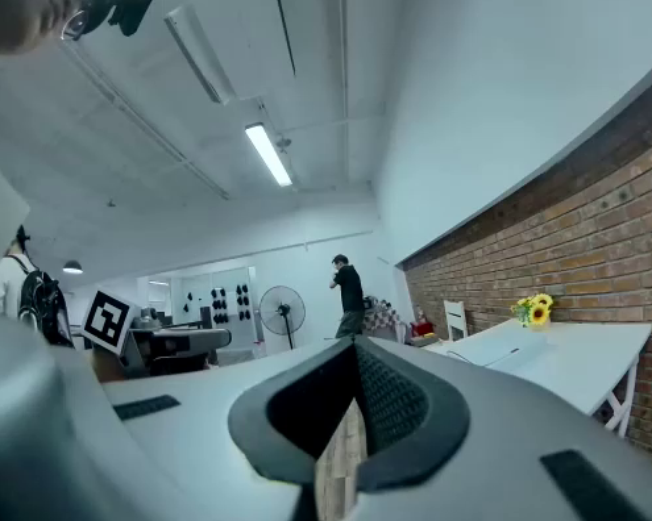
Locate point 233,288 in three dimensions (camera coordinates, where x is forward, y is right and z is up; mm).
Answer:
(4799, -2272, -709)

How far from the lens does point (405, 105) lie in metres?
1.371

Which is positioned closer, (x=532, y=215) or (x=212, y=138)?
(x=532, y=215)

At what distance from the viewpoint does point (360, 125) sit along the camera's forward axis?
219.9 cm

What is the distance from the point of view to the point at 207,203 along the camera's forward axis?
3.974 m

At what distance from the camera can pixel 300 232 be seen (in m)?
3.670

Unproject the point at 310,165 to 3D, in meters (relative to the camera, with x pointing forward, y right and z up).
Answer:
(3.045, -0.287, 1.545)

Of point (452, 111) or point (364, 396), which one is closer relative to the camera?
point (364, 396)

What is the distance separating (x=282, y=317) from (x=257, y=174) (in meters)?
2.486

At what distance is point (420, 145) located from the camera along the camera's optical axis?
134.3 cm

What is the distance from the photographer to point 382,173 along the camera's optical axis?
8.786ft

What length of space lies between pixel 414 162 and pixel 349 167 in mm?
1758

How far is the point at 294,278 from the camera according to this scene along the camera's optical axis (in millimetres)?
3610

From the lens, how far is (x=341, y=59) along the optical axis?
134.1 cm

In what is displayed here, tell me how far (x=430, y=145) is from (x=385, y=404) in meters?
1.627

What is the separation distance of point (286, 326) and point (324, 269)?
3.886ft

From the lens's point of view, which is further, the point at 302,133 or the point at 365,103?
the point at 302,133
